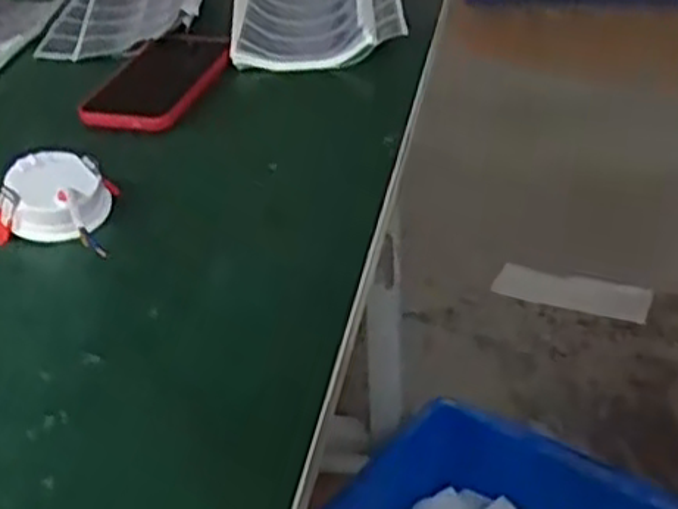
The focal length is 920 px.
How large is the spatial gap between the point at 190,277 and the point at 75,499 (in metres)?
0.18

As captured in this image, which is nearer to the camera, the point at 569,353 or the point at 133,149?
the point at 133,149

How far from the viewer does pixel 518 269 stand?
175.6 centimetres

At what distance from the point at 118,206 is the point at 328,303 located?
0.19 meters

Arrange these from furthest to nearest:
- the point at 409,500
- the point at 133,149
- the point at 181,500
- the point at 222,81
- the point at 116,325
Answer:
the point at 409,500
the point at 222,81
the point at 133,149
the point at 116,325
the point at 181,500

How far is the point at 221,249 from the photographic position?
60.3 cm

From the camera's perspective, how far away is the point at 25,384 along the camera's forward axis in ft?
1.59

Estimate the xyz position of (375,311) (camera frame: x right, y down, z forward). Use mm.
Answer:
(46, 71, 1154)

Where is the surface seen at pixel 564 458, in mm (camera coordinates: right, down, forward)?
(279, 253, 1154)

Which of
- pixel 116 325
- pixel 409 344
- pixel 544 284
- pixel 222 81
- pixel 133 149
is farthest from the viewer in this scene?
pixel 544 284

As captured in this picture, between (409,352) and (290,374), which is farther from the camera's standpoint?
(409,352)

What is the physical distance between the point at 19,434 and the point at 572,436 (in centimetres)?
116.4

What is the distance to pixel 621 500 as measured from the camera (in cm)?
111.9

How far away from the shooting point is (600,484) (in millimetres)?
1135

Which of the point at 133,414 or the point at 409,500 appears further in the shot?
the point at 409,500

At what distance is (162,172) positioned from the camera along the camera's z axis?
662 mm

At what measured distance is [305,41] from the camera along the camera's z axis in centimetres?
81.8

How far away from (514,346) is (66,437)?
1.25 meters

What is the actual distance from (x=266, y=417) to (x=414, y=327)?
43.86 inches

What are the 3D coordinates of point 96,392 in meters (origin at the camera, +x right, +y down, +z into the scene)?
(-0.127, 0.072, 0.481)

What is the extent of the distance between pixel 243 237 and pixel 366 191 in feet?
0.32

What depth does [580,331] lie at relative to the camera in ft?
5.33

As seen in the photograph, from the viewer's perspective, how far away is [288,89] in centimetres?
76.2
